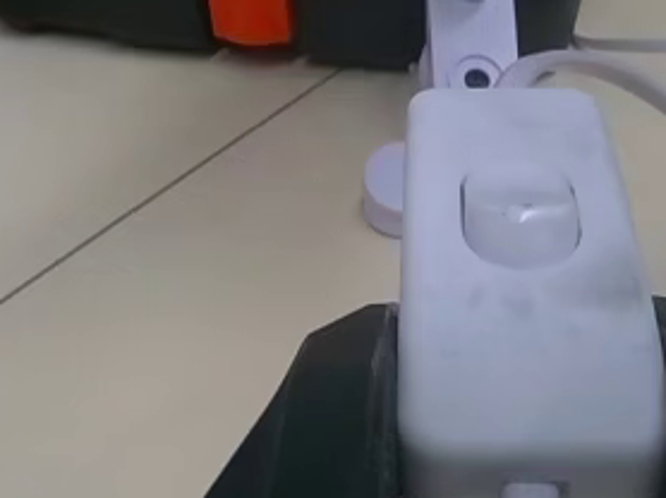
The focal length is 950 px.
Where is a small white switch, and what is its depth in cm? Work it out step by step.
Position in the image: (518, 204)
Opposite edges: (463, 215), (578, 215)
Span in the image = 578 - 463 = 115 px
Real span ≈ 1.1 cm
Depth = focal length × real span / span in the image = 950 × 1.1 / 115 = 9.1 cm
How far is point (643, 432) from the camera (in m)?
0.080
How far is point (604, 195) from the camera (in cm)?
9.8
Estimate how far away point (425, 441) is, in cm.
8.0
